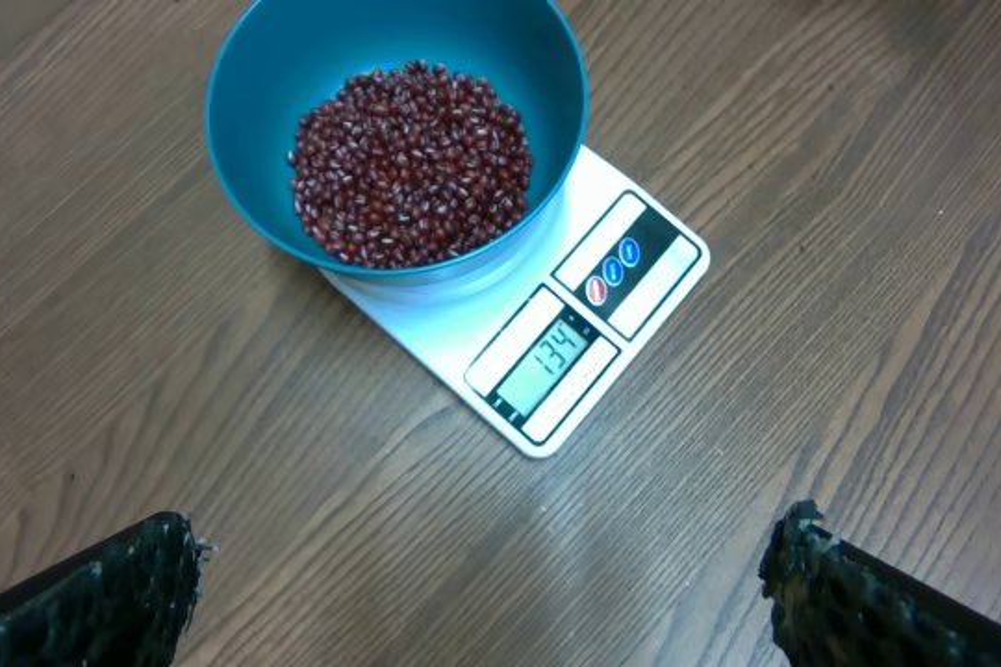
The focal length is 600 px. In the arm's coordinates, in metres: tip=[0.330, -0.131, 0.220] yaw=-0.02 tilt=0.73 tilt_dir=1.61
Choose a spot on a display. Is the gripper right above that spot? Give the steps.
Display: pixel (558, 349)
Spot straight below the gripper: (505, 518)
Gap right in the image ≈ 0.028 m
Gap up in the image ≈ 0.086 m
Image right, in the arm's axes = (cos(yaw), sin(yaw)) = (cos(-0.02), sin(-0.02)) = (1.000, -0.020)
Image up, in the arm's axes = (-sin(yaw), cos(yaw)) = (0.020, 1.000)
Move = gap right × image right + gap up × image up = 0.028 × (1.000, -0.020) + 0.086 × (0.020, 1.000) = (0.030, 0.085) m
Goal = tip + move = (0.330, -0.131) + (0.030, 0.085) = (0.360, -0.046) m
Length of the move = √(0.030² + 0.085²) = 0.090 m
Lined up (within 0.02 m)? 0.090 ≥ 0.02, so no
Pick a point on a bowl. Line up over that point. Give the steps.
Bowl: pixel (299, 45)
Spot straight below the gripper: (505, 518)
Gap right in the image ≈ -0.103 m
Gap up in the image ≈ 0.226 m
Image right, in the arm's axes = (cos(yaw), sin(yaw)) = (cos(-0.02), sin(-0.02)) = (1.000, -0.020)
Image up, in the arm's axes = (-sin(yaw), cos(yaw)) = (0.020, 1.000)
Move = gap right × image right + gap up × image up = -0.103 × (1.000, -0.020) + 0.226 × (0.020, 1.000) = (-0.098, 0.228) m
Goal = tip + move = (0.330, -0.131) + (-0.098, 0.228) = (0.232, 0.097) m
Length of the move = √((-0.098)² + 0.228²) = 0.248 m
Lined up before moving (within 0.02 m)? 0.248 ≥ 0.02, so no
